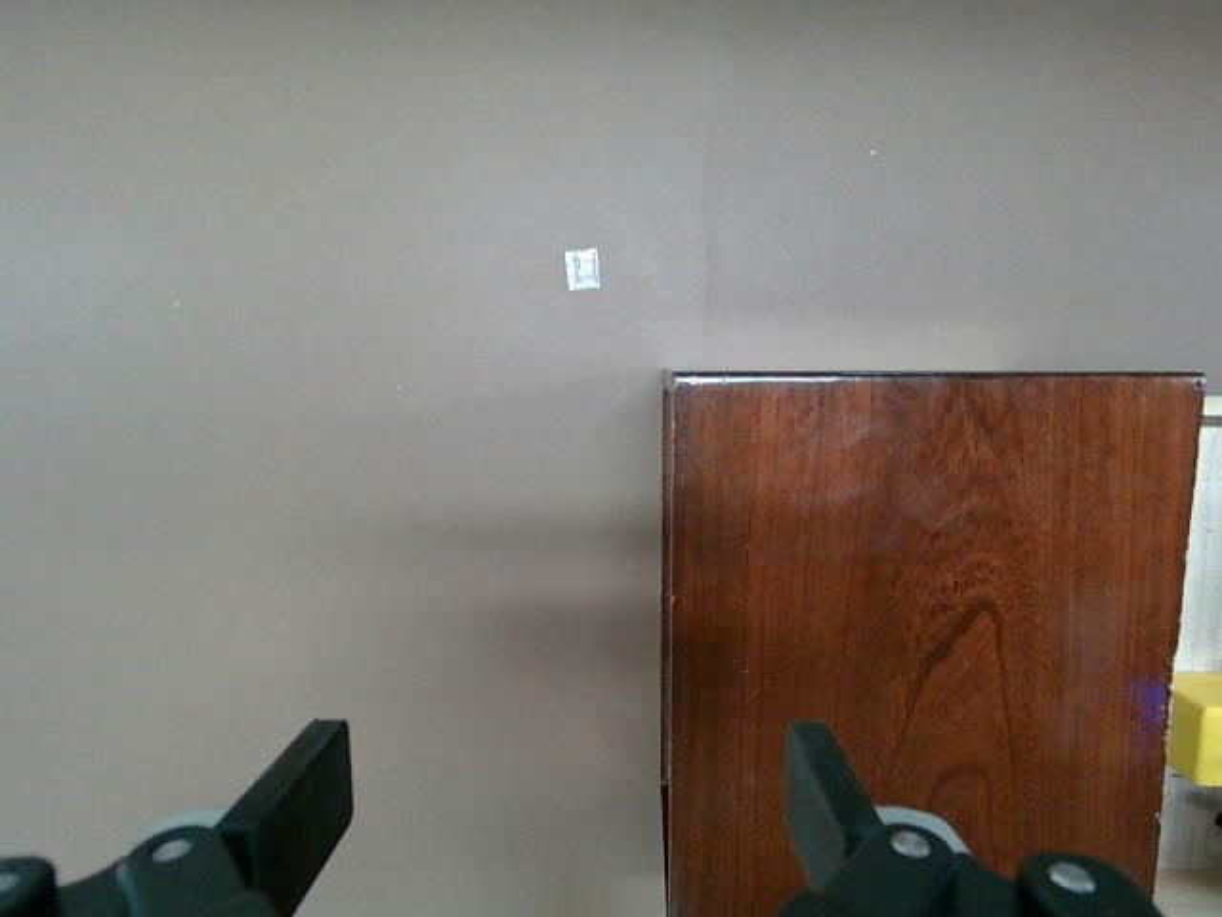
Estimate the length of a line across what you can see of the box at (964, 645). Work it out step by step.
Real size ≈ 25.7 cm
Opposite edges: (663, 644), (1175, 646)
Size in the image = √((1175 − 663)² + (646 − 644)²) = 512 px
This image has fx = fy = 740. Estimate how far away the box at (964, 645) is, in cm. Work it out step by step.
Depth = focal length × real size ÷ size in the image = 740 × 25.7 ÷ 512 = 37.1 cm
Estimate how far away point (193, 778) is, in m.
0.616
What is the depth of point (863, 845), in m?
0.108
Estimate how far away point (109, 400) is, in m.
0.576
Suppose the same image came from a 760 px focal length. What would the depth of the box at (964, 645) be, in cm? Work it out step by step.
Depth = focal length × real size ÷ size in the image = 760 × 25.7 ÷ 512 = 38.1 cm
